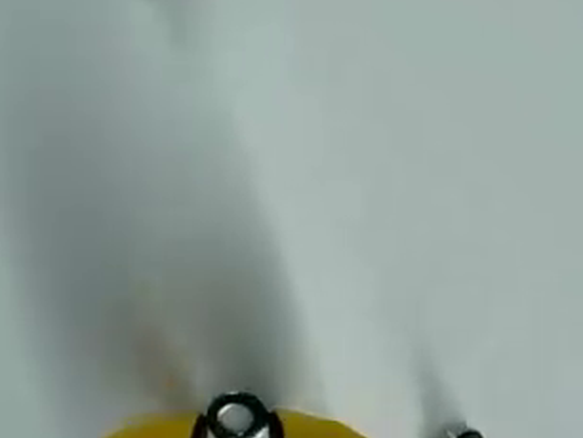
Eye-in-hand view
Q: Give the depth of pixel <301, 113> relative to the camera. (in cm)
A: Roughly 13.6 cm from the viewpoint.
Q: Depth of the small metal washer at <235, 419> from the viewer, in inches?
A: That's 4.6 in.
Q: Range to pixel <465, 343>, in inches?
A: 5.3 in, roughly.
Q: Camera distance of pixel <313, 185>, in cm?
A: Depth: 13.3 cm.
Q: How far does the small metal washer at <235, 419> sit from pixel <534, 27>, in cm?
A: Best guess: 22.6 cm.
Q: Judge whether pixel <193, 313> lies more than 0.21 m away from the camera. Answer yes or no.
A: No.
